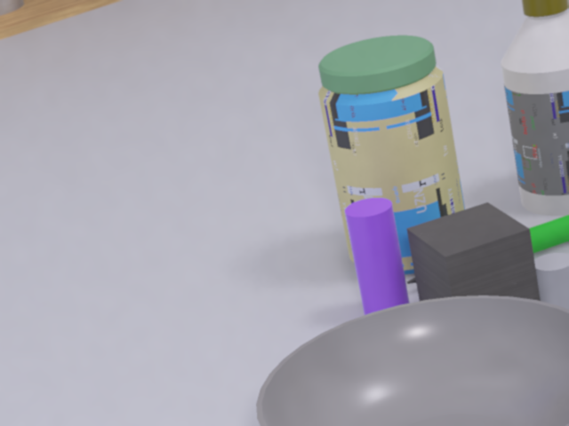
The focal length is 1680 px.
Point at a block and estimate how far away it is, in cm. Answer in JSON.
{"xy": [473, 256], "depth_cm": 97.0}
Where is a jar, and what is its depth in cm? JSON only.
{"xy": [390, 131], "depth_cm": 104.1}
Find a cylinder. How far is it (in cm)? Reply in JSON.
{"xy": [553, 279], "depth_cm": 98.4}
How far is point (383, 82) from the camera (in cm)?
103.3
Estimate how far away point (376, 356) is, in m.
0.927
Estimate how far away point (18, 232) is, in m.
1.290
